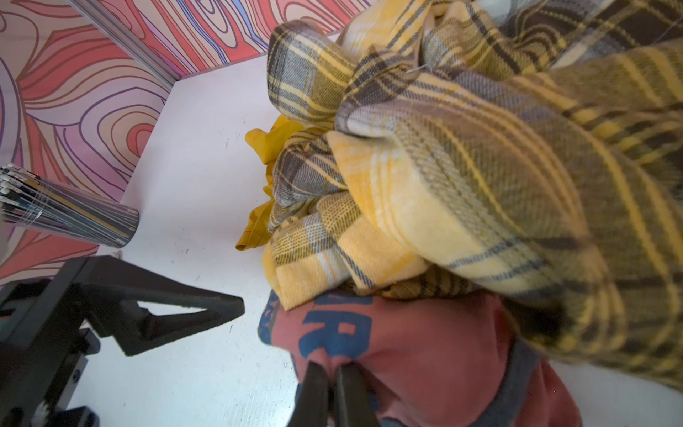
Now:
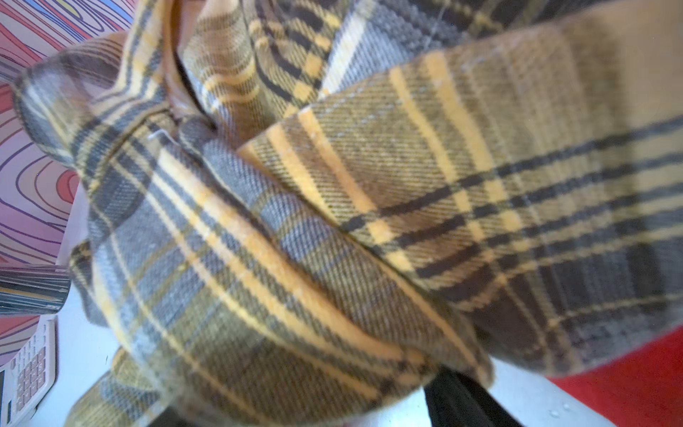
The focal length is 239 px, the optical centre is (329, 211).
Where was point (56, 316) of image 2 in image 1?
[119, 251]
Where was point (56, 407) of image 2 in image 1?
hidden
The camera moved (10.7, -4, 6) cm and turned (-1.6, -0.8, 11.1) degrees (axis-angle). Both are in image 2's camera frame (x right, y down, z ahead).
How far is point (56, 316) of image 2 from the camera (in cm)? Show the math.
Match in image 1: (119, 251)
Lens distortion: small
Corrected for the turn = (119, 251) rotated by (1.6, 0.8, -11.1) degrees = (137, 282)
Shift in x = 137 - 56 = 81 px
Pixels from centre = 137 - 329 = -192 px
Depth = (focal length * move right - pixels from centre * move ahead) / shift = (239 * 10.7 - (-192) * 6) / 81 = (2557.3 - (-1152)) / 81 = 3709.3 / 81 = 45.8 cm
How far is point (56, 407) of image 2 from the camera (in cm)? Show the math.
Match in image 1: hidden, so can't triangulate
Depth by eye: about 37.6 cm
